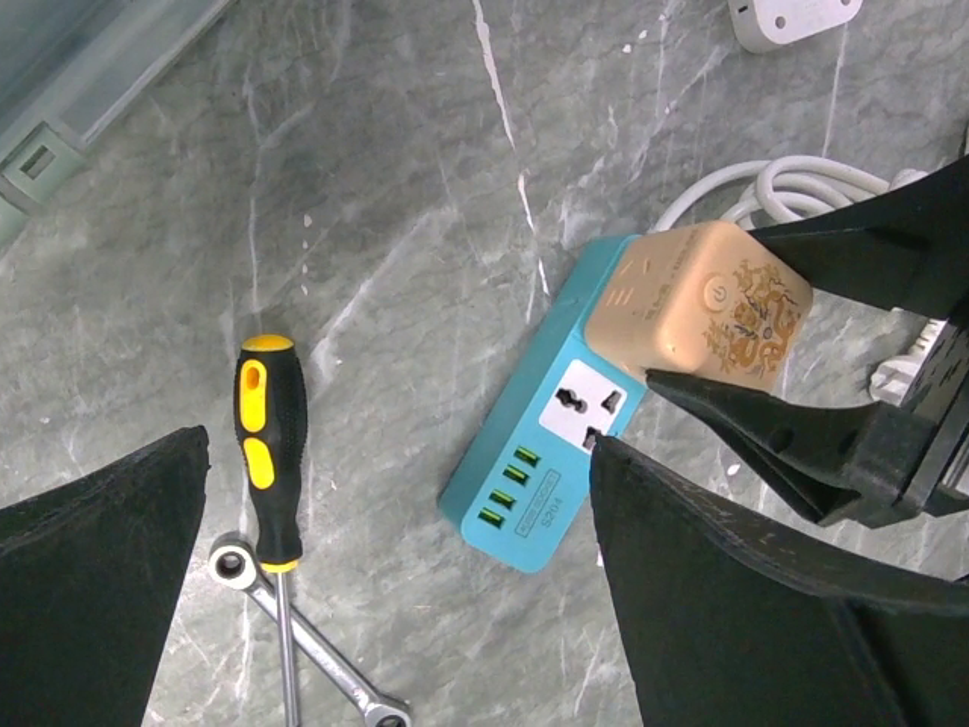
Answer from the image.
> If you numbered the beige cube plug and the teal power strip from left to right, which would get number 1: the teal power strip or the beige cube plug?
the teal power strip
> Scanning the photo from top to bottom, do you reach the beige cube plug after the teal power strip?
no
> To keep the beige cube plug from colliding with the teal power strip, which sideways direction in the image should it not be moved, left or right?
left
